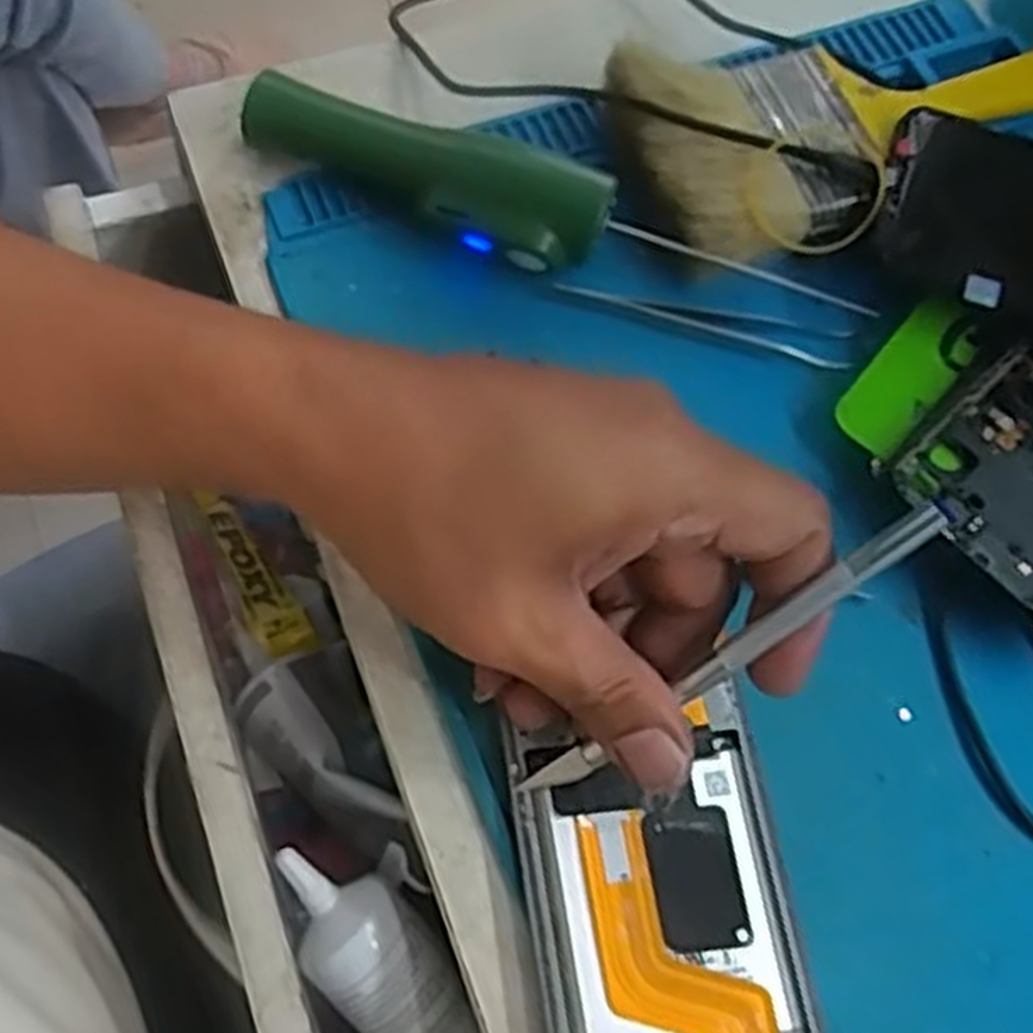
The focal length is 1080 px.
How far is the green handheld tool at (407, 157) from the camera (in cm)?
38.5
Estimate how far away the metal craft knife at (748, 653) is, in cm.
28.7
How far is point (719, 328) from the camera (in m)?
0.379
